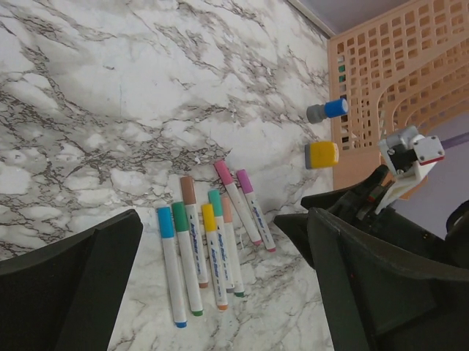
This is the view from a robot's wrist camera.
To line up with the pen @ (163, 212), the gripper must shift left.
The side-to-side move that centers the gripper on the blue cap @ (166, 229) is 2.4 inches to the left.
